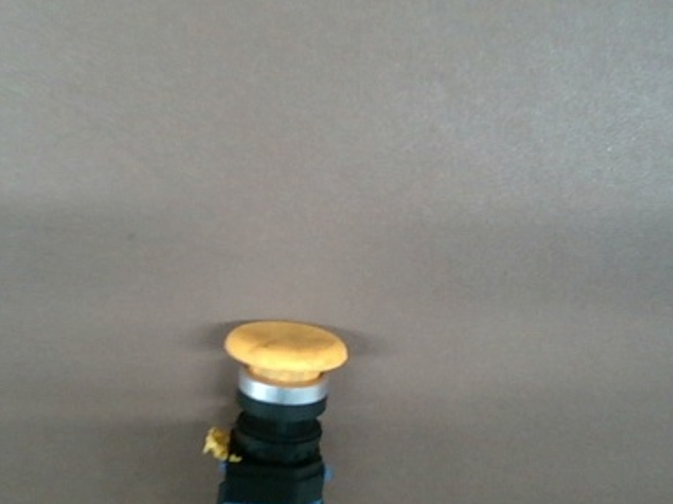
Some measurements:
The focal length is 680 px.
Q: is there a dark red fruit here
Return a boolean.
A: False
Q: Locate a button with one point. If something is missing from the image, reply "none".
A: 276,445
